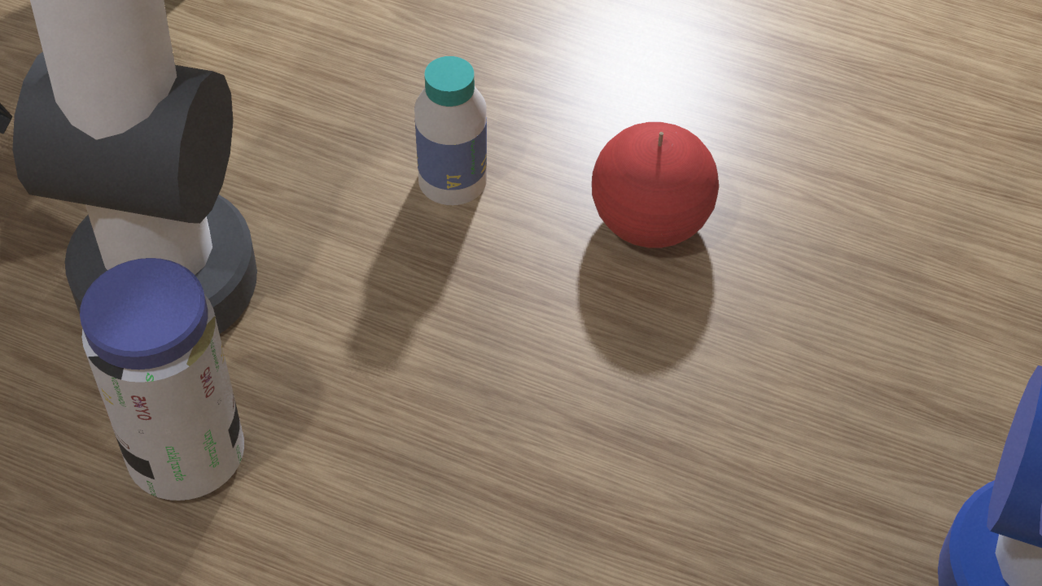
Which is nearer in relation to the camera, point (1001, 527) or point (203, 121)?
point (1001, 527)

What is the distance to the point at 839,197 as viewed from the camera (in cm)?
101.7

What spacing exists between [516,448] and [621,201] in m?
0.164

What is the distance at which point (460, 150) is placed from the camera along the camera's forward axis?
0.968 m

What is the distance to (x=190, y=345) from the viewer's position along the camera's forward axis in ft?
2.544

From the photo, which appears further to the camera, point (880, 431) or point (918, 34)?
point (918, 34)

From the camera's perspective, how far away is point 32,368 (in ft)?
3.040

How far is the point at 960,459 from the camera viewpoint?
89.8 cm

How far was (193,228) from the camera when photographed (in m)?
0.900

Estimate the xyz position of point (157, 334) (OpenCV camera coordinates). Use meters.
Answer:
(-0.178, 0.020, 0.768)

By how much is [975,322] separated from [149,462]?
0.496 m

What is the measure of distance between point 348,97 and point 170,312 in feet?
1.072

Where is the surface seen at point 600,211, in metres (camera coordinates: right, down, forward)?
(0.049, -0.050, 0.964)

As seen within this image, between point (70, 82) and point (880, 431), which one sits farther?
point (880, 431)

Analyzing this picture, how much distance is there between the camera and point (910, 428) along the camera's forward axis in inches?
35.84

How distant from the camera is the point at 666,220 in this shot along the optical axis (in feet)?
3.090

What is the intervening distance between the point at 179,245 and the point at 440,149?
0.172m
